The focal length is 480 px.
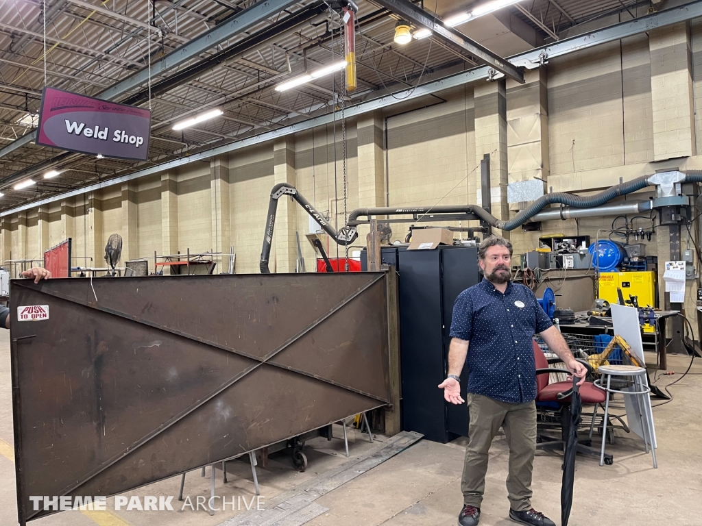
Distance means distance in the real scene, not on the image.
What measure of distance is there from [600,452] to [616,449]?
29 cm

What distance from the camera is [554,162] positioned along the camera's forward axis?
9219 millimetres

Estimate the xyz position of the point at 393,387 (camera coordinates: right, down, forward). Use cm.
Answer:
(36, 104, 397)

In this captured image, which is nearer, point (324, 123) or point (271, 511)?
point (271, 511)

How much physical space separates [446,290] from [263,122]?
10953 millimetres

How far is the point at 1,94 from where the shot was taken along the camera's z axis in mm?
11602

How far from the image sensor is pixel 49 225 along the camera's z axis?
2362 centimetres

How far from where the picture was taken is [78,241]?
21.7 meters

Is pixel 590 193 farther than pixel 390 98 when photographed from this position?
No

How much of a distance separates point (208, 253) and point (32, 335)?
1248 cm

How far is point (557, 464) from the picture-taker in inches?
134

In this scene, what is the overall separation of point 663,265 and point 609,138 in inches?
95.9

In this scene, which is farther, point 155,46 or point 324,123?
point 324,123

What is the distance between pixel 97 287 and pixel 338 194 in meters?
9.97

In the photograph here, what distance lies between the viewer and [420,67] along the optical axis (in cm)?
1064

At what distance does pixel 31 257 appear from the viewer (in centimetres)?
2464

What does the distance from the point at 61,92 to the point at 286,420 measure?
4.36 meters

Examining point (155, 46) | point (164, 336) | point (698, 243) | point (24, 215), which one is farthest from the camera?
point (24, 215)

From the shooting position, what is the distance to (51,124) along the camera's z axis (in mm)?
5117

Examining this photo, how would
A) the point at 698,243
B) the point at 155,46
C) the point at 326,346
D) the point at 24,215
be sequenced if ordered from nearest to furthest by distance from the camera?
the point at 326,346, the point at 698,243, the point at 155,46, the point at 24,215

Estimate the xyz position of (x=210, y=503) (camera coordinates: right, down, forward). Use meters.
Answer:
(-0.84, 1.44, 2.85)

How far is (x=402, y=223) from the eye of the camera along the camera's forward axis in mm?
11352

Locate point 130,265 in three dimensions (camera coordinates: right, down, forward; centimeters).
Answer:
(-575, 6, 1241)
